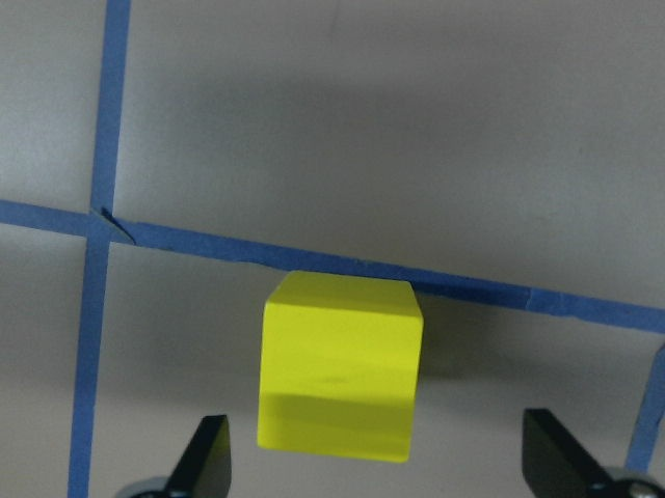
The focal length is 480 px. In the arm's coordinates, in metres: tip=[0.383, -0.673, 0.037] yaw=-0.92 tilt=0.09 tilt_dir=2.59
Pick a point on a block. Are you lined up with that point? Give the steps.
Block: at (341, 362)
Going straight down, the gripper lands at: (372, 422)
Gap right in the picture ≈ -0.010 m
Gap up in the picture ≈ 0.023 m
Picture right, in the arm's axes = (cos(yaw), sin(yaw)) = (cos(-0.92), sin(-0.92)) = (0.606, -0.796)
Picture up, in the arm's axes = (-sin(yaw), cos(yaw)) = (0.796, 0.606)
Move = gap right · picture right + gap up · picture up = -0.010 · (0.606, -0.796) + 0.023 · (0.796, 0.606) = (0.012, 0.022) m
Goal = tip + move = (0.383, -0.673) + (0.012, 0.022) = (0.395, -0.651) m
Distance to move = √(0.012² + 0.022²) = 0.025 m
Lined up (within 0.02 m)? 0.025 ≥ 0.02, so no
